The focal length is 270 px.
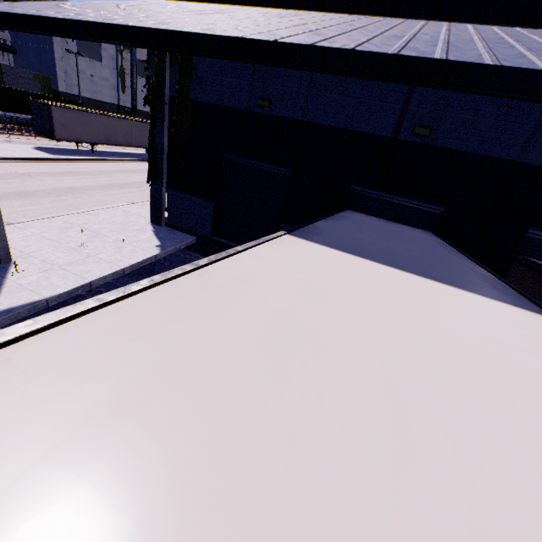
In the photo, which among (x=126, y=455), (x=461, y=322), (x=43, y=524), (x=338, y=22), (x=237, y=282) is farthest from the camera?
(x=338, y=22)

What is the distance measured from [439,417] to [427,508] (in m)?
0.36

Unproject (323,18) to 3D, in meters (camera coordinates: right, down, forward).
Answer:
(1.15, -5.60, 6.00)

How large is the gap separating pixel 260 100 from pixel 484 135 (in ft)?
21.8

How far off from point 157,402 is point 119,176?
2454 centimetres

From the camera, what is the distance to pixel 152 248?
10.2m

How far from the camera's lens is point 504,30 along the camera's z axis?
5.43m

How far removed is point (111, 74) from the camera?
44500 mm

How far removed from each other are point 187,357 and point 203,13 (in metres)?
7.52

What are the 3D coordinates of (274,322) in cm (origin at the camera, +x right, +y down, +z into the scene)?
(2, 23, 124)

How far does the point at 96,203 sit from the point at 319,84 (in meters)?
12.4

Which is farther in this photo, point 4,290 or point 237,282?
point 4,290

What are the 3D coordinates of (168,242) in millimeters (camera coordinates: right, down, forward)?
(-4130, -1148, 10969)

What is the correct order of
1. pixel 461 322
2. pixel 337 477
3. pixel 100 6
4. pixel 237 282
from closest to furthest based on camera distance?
pixel 337 477 → pixel 237 282 → pixel 461 322 → pixel 100 6

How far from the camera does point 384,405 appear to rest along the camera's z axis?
91cm

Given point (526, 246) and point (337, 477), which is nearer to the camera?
point (337, 477)

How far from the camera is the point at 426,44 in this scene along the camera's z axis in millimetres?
3453

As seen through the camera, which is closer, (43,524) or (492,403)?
(43,524)

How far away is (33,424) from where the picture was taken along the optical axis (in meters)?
0.60

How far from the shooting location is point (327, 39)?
347cm

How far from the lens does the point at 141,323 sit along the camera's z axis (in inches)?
39.8

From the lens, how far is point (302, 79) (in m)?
8.47

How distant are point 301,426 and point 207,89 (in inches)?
455
